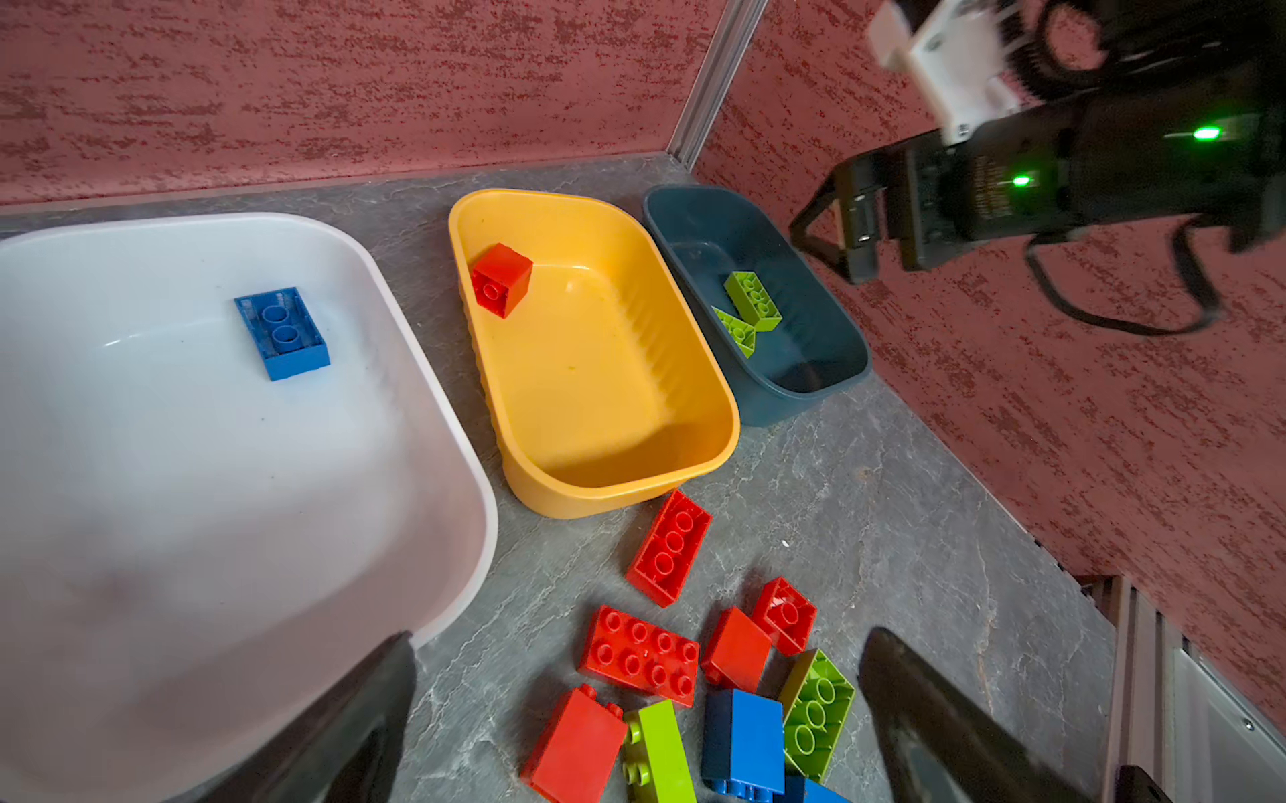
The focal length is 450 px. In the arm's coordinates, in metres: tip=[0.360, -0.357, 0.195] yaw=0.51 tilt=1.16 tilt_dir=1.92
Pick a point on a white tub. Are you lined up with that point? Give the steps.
White tub: pixel (238, 522)
Where the gripper would land if lowered vertically: (507, 733)
Error right in the image ≈ -0.149 m
Error up in the image ≈ 0.080 m
Image right, in the arm's axes = (cos(yaw), sin(yaw)) = (cos(0.51), sin(0.51)) = (0.873, 0.488)
Image up, in the arm's axes = (-sin(yaw), cos(yaw)) = (-0.488, 0.873)
Move = error right × image right + error up × image up = -0.149 × (0.873, 0.488) + 0.080 × (-0.488, 0.873) = (-0.169, -0.003) m
Target = tip + move = (0.360, -0.357) + (-0.169, -0.003) = (0.191, -0.360) m
Length of the move = √((-0.169)² + (-0.003)²) = 0.169 m
Lined up (within 0.02 m)? 0.169 ≥ 0.02, so no
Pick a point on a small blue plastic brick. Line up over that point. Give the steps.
Small blue plastic brick: pixel (274, 313)
Where the gripper would land if lowered vertically: (507, 733)
Error right in the image ≈ -0.176 m
Error up in the image ≈ 0.194 m
Image right, in the arm's axes = (cos(yaw), sin(yaw)) = (cos(0.51), sin(0.51)) = (0.873, 0.488)
Image up, in the arm's axes = (-sin(yaw), cos(yaw)) = (-0.488, 0.873)
Move = error right × image right + error up × image up = -0.176 × (0.873, 0.488) + 0.194 × (-0.488, 0.873) = (-0.248, 0.083) m
Target = tip + move = (0.360, -0.357) + (-0.248, 0.083) = (0.112, -0.274) m
Length of the move = √((-0.248)² + 0.083²) = 0.262 m
Lined up already (within 0.02 m)? 0.262 ≥ 0.02, so no
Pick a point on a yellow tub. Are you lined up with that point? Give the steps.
Yellow tub: pixel (609, 397)
Where the gripper would land if lowered vertically: (507, 733)
Error right in the image ≈ 0.045 m
Error up in the image ≈ 0.206 m
Image right, in the arm's axes = (cos(yaw), sin(yaw)) = (cos(0.51), sin(0.51)) = (0.873, 0.488)
Image up, in the arm's axes = (-sin(yaw), cos(yaw)) = (-0.488, 0.873)
Move = error right × image right + error up × image up = 0.045 × (0.873, 0.488) + 0.206 × (-0.488, 0.873) = (-0.061, 0.202) m
Target = tip + move = (0.360, -0.357) + (-0.061, 0.202) = (0.299, -0.155) m
Length of the move = √((-0.061)² + 0.202²) = 0.211 m
Lined up (within 0.02 m)? 0.211 ≥ 0.02, so no
